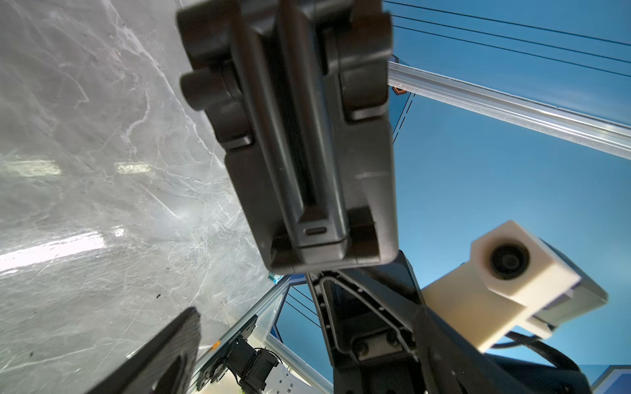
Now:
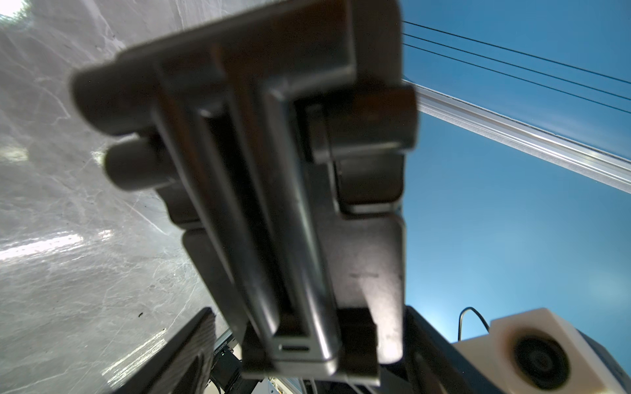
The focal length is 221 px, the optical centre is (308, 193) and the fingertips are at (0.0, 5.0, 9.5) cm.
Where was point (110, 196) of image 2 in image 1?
[126, 177]
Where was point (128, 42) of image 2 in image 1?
[135, 30]
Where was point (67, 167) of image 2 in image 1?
[88, 148]
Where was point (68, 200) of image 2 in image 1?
[90, 179]
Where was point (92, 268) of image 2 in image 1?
[113, 246]
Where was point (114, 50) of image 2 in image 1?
[125, 38]
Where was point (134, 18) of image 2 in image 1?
[140, 7]
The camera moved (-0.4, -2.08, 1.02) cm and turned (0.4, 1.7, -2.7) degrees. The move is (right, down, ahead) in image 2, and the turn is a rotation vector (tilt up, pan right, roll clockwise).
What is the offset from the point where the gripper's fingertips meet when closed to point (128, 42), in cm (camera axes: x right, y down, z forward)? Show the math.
In image 1: (135, 30)
Lens distortion: small, but non-square pixels can throw off triangulation
Estimated depth ≈ 14.1 cm
Right of the camera ≈ -11.5 cm
Down from the camera ≈ -9.1 cm
Offset = (right, down, depth) - fingertips = (-11.5, -9.1, 14.1) - (0.0, 5.0, 9.5) = (-11.5, -14.1, 4.6) cm
Would closing now pinch that exact spot? no
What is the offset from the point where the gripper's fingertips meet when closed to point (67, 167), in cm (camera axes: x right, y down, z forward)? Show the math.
In image 1: (88, 148)
Lens distortion: small
Without the rotation = (88, 148) rotated by (-0.4, -1.7, 2.7) degrees = (77, 137)
Disparity in y = 137 - 167 = -30 px
Pixels from centre = 137 - 193 = -56 px
Depth = (focal length · move down - pixels from centre · move ahead) / disparity = (221 · (-2.08) - (-56) · 1.02) / (-30) = (-459.68 - (-57.12)) / (-30) = -402.56 / (-30) = 13.4 cm
Right of the camera = (x - centre x) · depth / focal length = (67 - 308) · 13.4 / 221 = -14.6 cm
Down from the camera = (y - centre y) · depth / focal length = (167 - 193) · 13.4 / 221 = -1.6 cm
Offset = (right, down, depth) - fingertips = (-14.6, -1.6, 13.4) - (0.0, 5.0, 9.5) = (-14.6, -6.6, 3.9) cm
Would closing now pinch that exact spot? no
